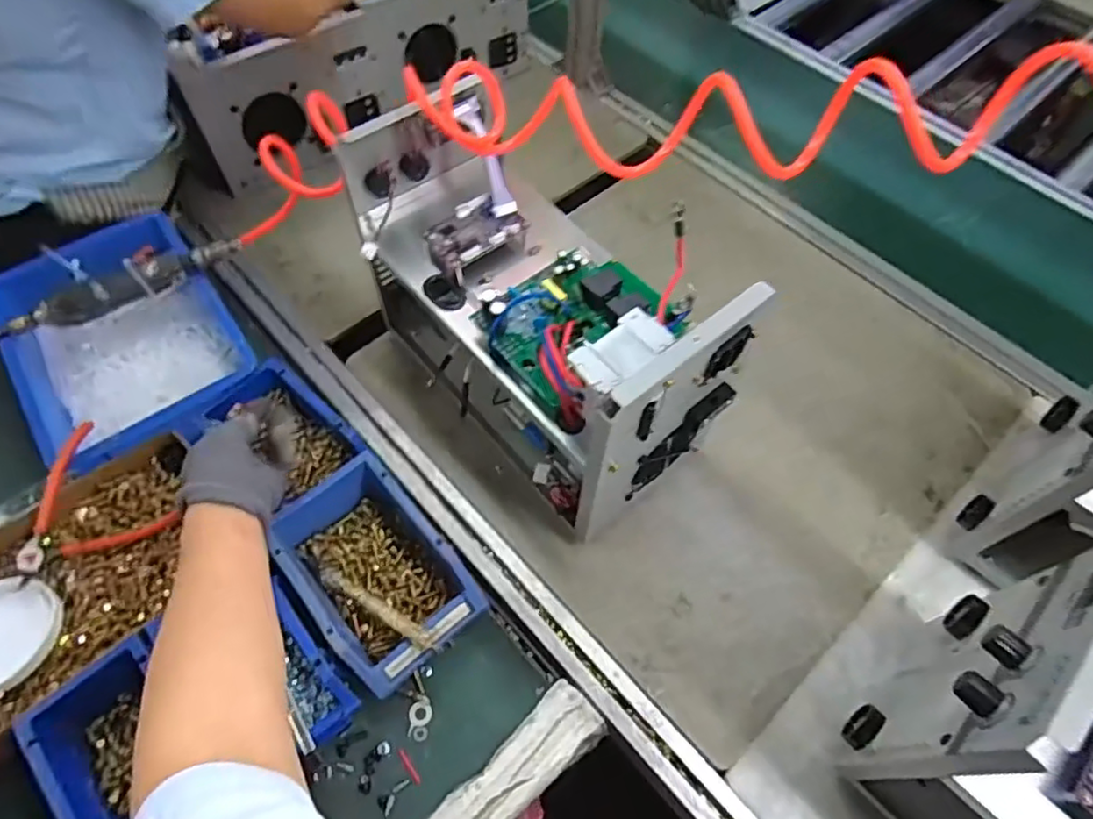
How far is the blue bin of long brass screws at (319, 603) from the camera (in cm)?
59.5
